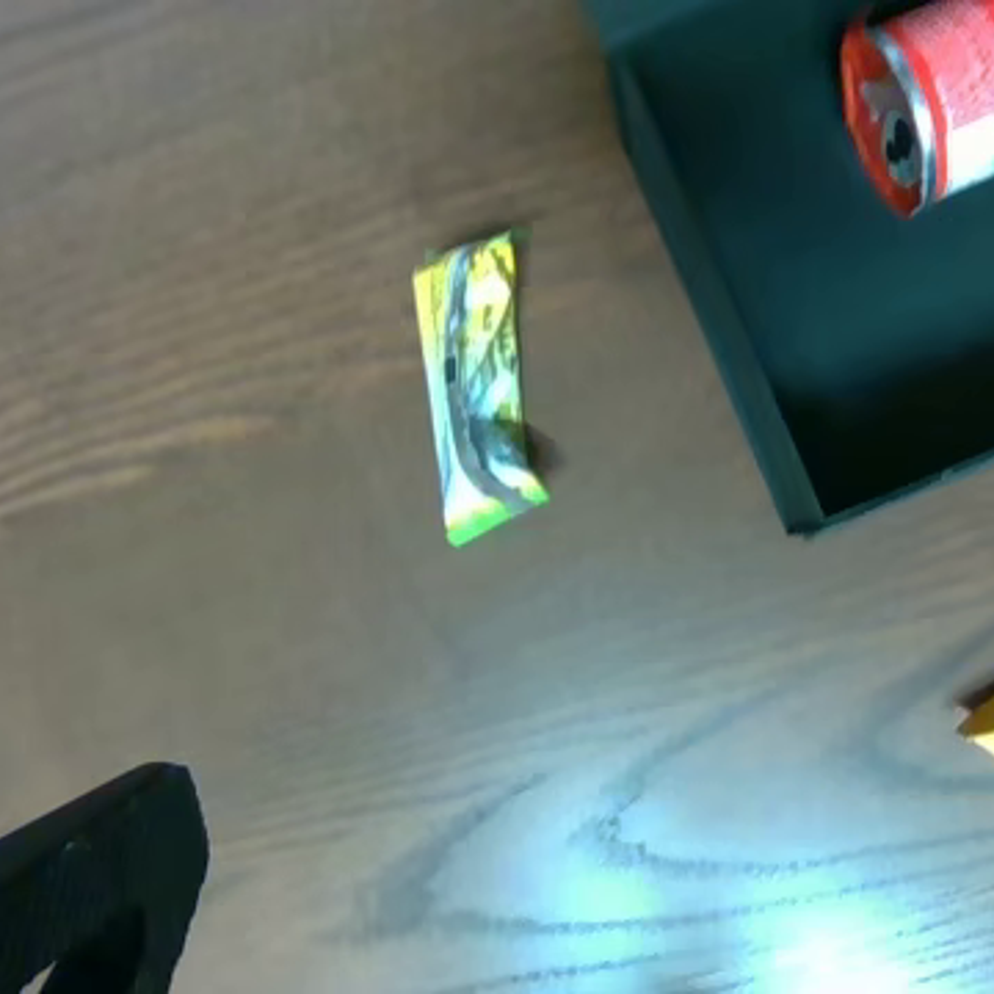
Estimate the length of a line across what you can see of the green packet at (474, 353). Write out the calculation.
True size ≈ 11.2 cm
Edges: (461, 247), (496, 524)
Size in pixels = sqrt((496 - 461)^2 + (524 - 247)^2) = 279 px
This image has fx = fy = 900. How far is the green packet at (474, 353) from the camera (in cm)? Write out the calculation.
Depth = focal length * true size / size in pixels = 900 * 11.2 / 279 = 36.1 cm
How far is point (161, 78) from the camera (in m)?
0.41
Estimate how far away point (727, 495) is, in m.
0.37
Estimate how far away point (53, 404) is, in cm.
40.7
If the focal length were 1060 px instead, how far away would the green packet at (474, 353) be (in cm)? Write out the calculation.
Depth = focal length * true size / size in pixels = 1060 * 11.2 / 279 = 42.6 cm
